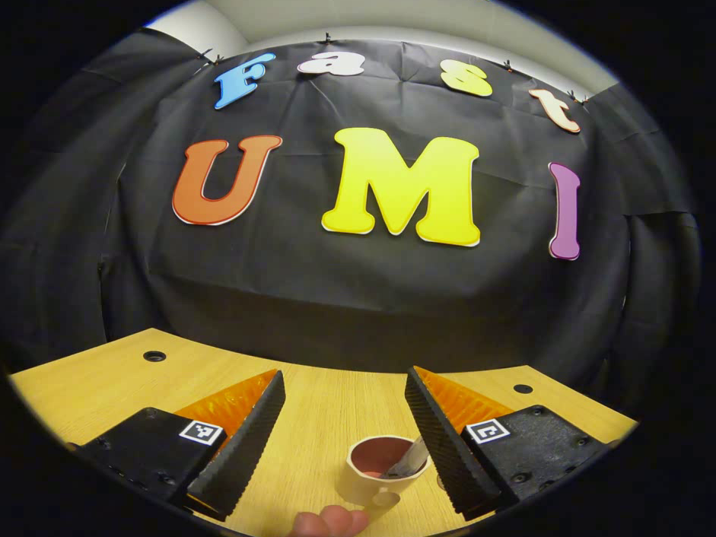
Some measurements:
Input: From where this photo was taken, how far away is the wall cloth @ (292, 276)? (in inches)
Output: Approx. 18.6 inches
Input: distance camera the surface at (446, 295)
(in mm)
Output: Approx. 473 millimeters
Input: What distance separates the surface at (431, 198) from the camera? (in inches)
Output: Approx. 18.9 inches
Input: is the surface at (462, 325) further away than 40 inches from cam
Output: No
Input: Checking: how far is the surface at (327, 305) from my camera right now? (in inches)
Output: Approx. 18.5 inches
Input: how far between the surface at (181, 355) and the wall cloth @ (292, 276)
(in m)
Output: Approx. 0.304 meters
